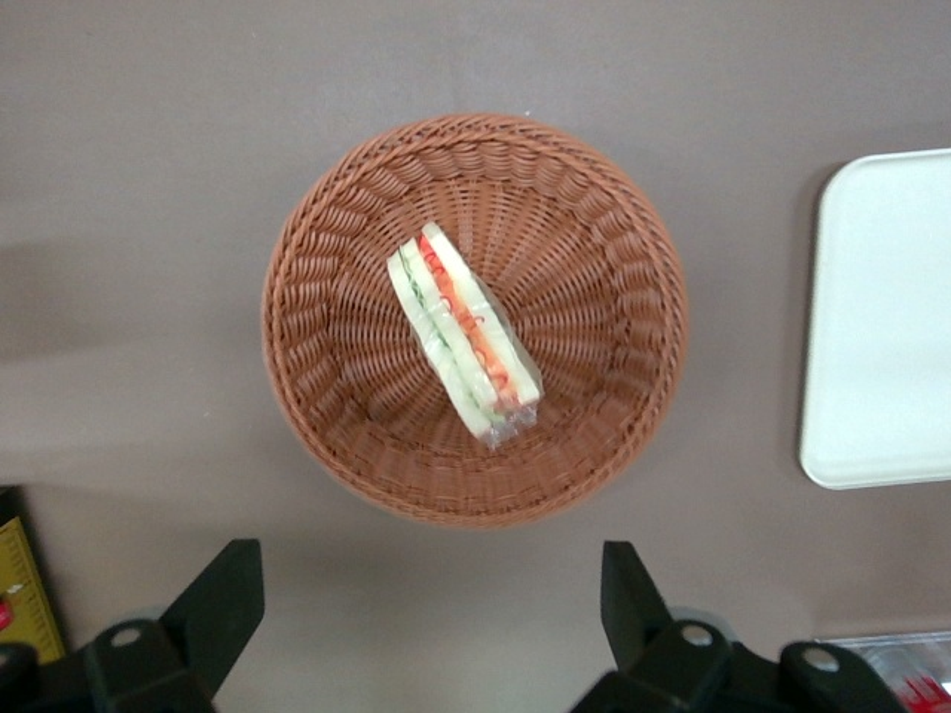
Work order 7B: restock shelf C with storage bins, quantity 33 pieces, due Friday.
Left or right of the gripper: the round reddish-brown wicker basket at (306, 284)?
Left.
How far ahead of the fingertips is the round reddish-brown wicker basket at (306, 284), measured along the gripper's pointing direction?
25.5 cm.
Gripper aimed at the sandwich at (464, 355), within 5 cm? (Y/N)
Y.
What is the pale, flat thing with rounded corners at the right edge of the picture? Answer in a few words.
A white tray
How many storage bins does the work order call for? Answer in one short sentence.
The work order calls for 33 pieces.
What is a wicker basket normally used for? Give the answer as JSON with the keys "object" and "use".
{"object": "wicker basket", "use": "holding or carrying items such as food"}
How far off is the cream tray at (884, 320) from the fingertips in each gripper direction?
Right 33.3 cm / up 3.9 cm / forward 29.6 cm.
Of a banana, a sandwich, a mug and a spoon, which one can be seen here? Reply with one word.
Sandwich
